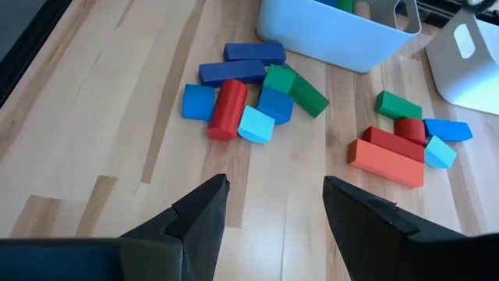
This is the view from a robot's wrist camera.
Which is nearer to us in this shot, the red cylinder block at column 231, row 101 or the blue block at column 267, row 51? red cylinder block
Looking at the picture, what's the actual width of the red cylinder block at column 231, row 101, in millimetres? 28
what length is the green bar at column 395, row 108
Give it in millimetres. 65
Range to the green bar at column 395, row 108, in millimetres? 340
